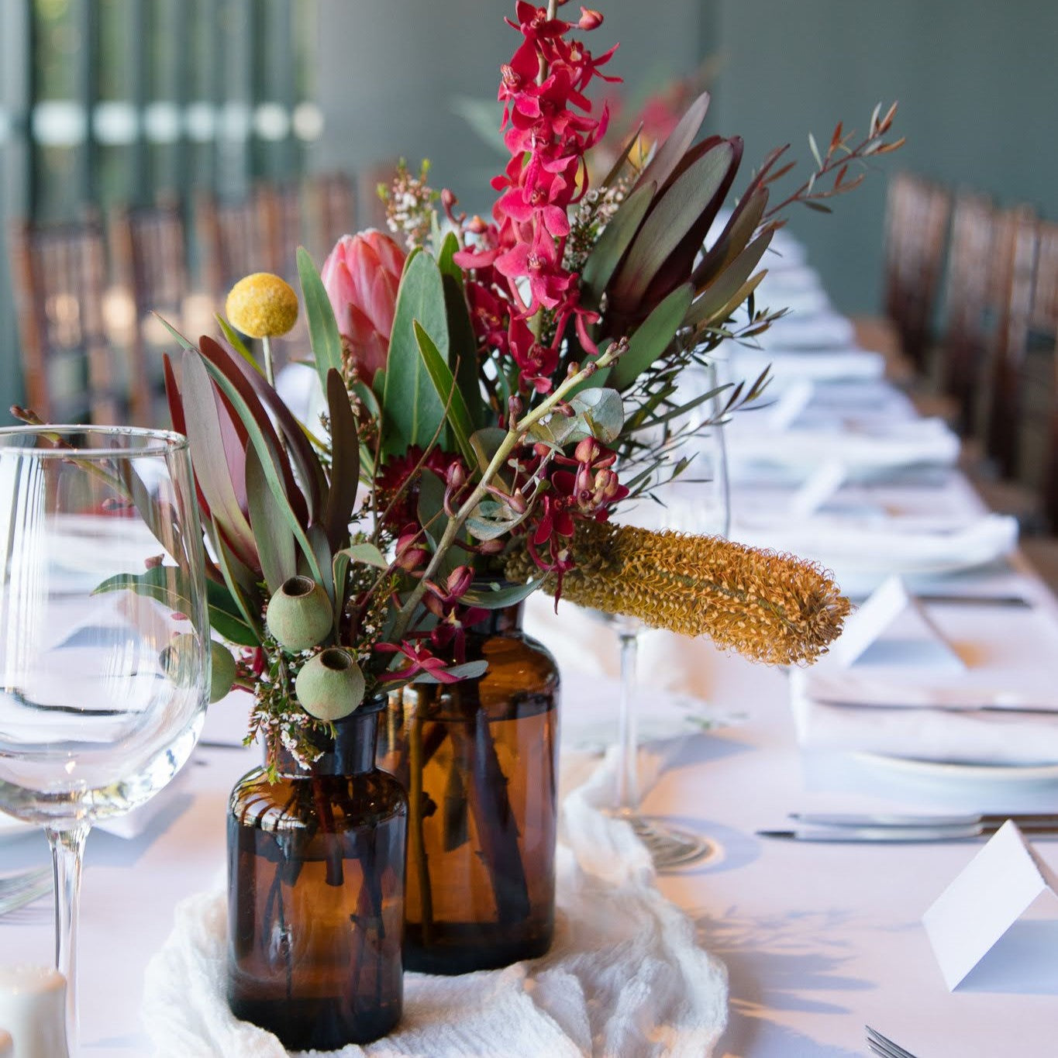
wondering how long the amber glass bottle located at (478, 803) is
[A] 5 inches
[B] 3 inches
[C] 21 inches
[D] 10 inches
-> A
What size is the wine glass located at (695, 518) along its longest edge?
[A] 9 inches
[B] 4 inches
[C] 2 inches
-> A
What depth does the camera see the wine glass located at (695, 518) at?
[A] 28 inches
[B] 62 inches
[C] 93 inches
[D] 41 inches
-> D
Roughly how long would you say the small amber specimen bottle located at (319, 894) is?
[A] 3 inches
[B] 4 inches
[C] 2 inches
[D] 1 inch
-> B
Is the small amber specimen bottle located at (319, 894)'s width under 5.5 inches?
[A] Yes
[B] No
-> A
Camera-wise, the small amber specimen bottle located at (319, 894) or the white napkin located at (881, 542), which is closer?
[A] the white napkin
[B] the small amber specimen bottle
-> B
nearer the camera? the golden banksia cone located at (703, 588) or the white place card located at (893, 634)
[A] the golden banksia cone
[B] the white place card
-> A
